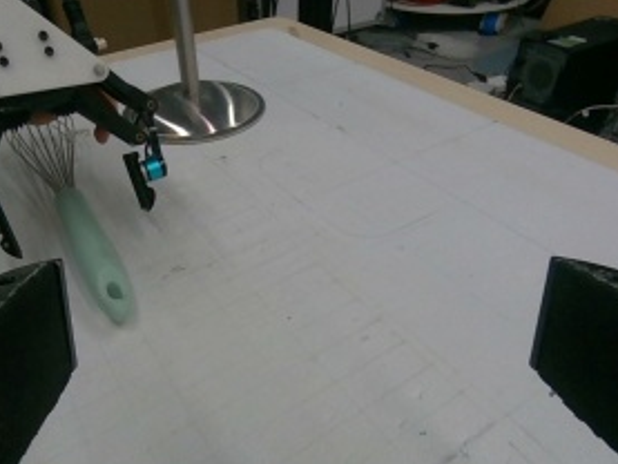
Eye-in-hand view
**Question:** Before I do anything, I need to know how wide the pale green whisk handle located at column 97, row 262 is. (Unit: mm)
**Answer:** 26 mm

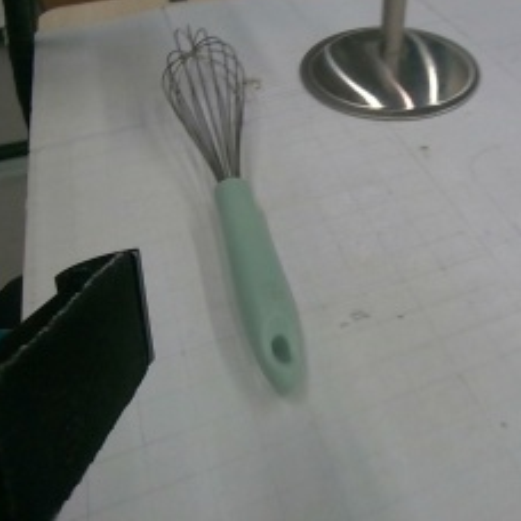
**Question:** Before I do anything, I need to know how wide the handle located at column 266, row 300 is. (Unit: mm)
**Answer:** 23 mm

